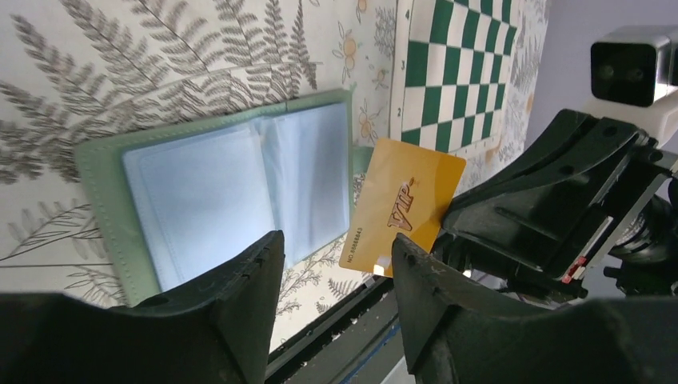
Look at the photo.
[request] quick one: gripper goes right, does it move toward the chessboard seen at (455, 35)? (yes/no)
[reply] Yes
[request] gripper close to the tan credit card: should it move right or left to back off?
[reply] Left
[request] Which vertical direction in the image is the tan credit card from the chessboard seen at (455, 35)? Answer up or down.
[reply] Down
